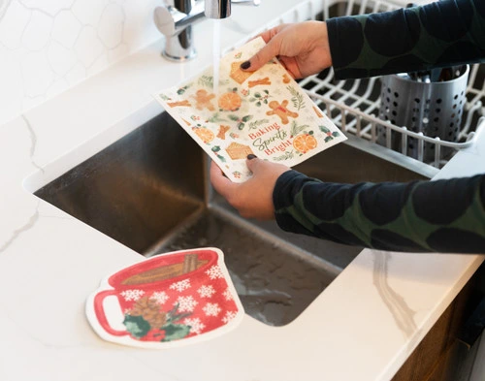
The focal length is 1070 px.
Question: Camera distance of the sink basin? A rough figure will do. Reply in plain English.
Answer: Around 5 feet.

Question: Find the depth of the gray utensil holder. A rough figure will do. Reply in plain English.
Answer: Roughly 5 feet.

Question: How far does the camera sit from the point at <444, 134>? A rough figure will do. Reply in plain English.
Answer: Maybe 5 feet.

